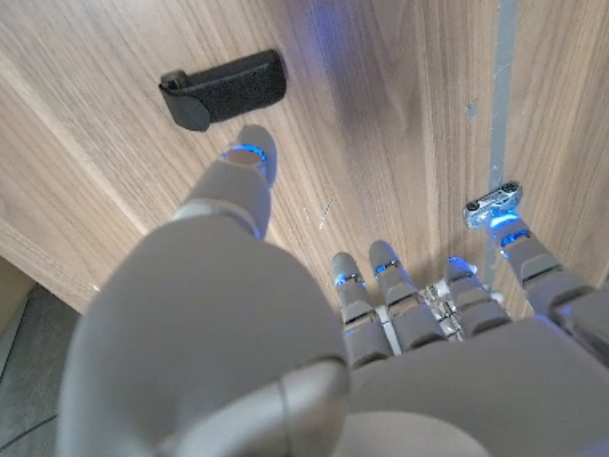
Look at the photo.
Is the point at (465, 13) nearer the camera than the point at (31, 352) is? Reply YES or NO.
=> YES
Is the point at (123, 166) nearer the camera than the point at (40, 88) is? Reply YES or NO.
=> NO
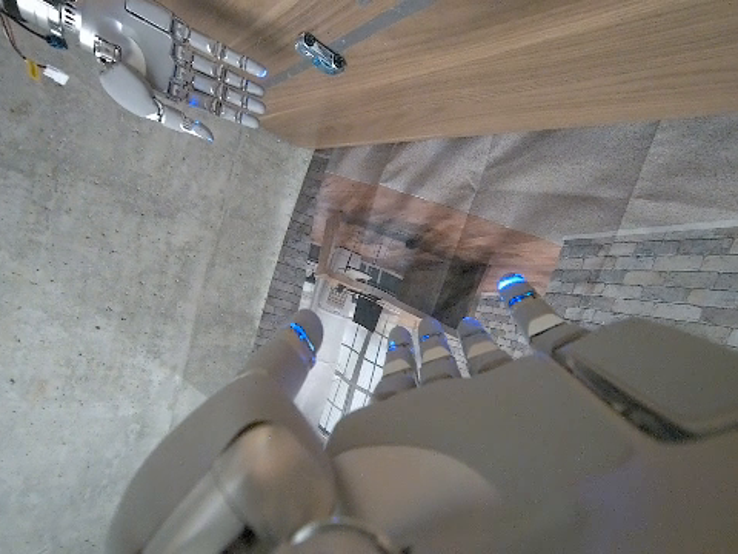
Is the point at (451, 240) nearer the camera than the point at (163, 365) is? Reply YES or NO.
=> YES
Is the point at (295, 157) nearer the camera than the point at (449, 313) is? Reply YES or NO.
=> NO
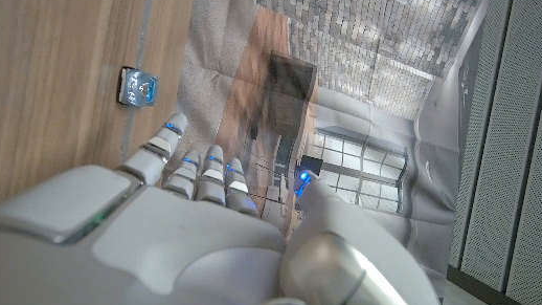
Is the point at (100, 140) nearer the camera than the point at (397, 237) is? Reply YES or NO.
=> YES
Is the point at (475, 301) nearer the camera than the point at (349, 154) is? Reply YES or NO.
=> NO
